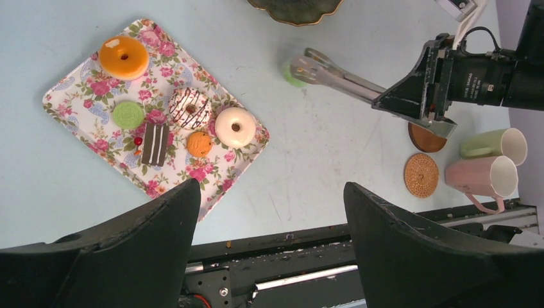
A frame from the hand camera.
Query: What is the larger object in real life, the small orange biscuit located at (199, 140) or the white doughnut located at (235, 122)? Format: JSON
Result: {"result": "white doughnut"}
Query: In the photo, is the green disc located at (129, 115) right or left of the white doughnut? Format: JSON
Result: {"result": "left"}
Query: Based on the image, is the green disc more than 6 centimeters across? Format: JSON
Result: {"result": false}
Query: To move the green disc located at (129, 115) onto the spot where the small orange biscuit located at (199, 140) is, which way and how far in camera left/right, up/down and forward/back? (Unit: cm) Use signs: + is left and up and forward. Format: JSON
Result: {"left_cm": -10.2, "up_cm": -3.8, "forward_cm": 3.2}
